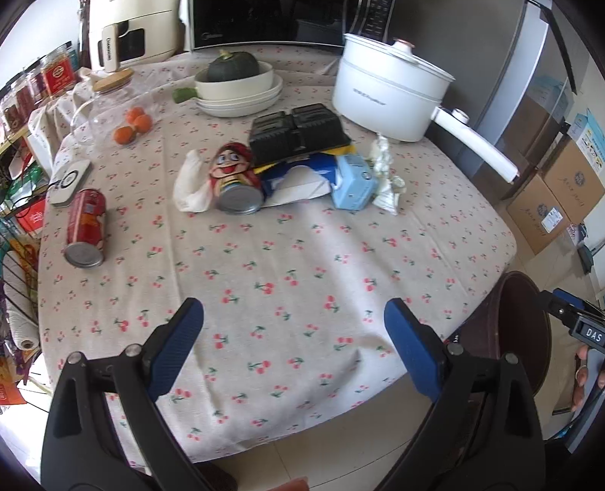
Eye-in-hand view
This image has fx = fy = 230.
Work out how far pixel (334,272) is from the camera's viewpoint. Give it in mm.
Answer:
239 mm
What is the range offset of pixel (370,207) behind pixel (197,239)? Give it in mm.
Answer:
50 mm
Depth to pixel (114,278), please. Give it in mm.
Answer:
191 mm
